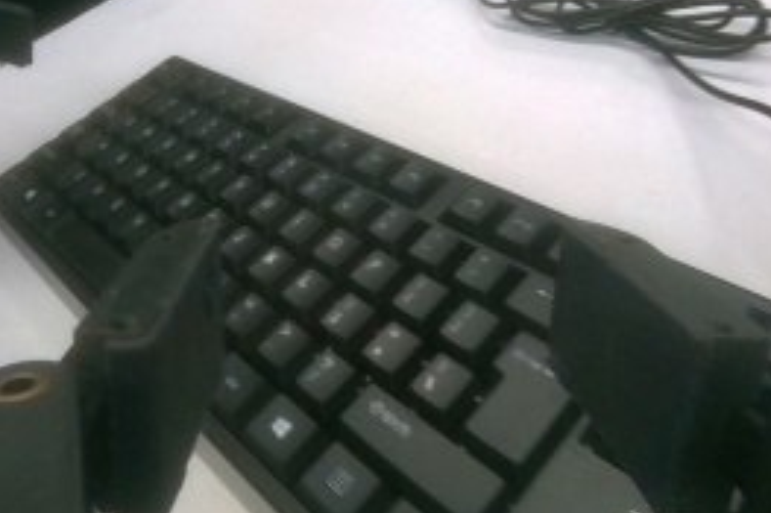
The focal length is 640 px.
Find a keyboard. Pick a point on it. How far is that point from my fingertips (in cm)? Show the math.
Where the fingertips would meet: pixel (380, 257), depth ≈ 11.2 cm
Keyboard: pixel (397, 426), depth ≈ 17.2 cm
Ahead = object depth - fingertip depth = 17.2 - 11.2 = 6.0 cm
Right of the fingertips ≈ 0.9 cm
Down from the fingertips ≈ 4.9 cm
Distance = √(ahead² + right² + down²) = √(6.0² + 0.9² + 4.9²) = 7.8 cm
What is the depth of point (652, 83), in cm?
27.7
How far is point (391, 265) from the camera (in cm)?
20.9
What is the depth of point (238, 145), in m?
0.281
